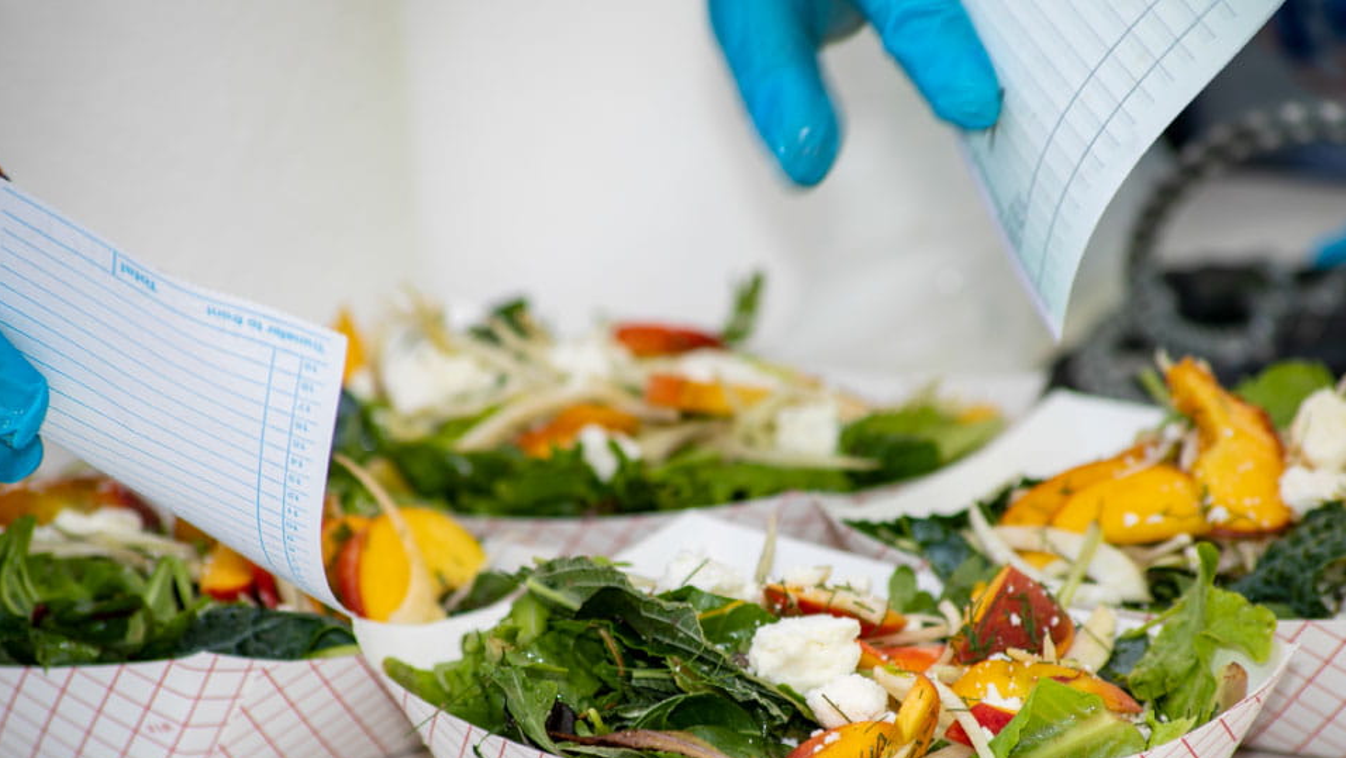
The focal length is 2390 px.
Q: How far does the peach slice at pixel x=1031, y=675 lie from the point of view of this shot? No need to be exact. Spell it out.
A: fifty-one centimetres
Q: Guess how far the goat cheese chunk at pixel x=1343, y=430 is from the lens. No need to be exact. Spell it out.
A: sixty centimetres
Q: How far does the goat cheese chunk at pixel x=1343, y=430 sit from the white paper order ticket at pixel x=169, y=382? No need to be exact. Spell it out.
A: twenty-nine centimetres
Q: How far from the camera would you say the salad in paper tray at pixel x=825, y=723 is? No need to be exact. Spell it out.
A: fifty-one centimetres
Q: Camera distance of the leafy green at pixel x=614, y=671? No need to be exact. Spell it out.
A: fifty-three centimetres
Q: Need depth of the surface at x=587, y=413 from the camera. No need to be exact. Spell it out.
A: seventy-four centimetres
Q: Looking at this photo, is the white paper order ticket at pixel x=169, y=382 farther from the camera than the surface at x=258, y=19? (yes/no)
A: no
